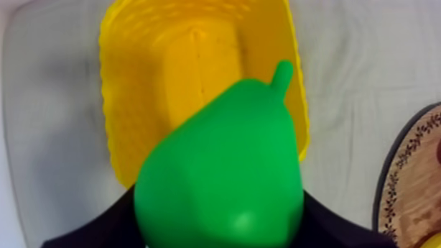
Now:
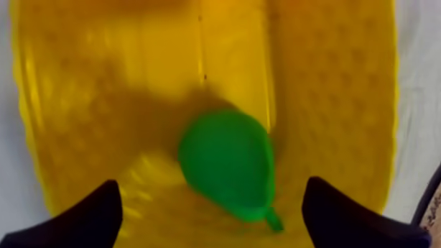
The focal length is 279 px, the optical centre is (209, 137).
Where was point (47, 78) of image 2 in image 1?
[115, 80]
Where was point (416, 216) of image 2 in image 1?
[378, 193]
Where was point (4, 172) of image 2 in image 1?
[58, 161]
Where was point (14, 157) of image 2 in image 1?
[68, 149]
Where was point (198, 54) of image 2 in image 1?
[198, 77]
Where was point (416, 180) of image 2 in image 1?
[370, 161]
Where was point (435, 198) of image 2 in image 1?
[391, 175]
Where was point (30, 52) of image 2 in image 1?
[109, 64]
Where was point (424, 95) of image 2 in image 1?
[363, 95]
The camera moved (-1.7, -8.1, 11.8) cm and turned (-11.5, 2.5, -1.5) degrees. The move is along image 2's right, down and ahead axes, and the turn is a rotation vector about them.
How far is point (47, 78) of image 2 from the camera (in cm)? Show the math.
Match in image 1: (115, 80)
Lens distortion: too large to triangulate
Depth ≈ 12.9 cm
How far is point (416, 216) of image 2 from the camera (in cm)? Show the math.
Match in image 1: (378, 193)
Lens distortion: too large to triangulate
Depth ≈ 26.4 cm
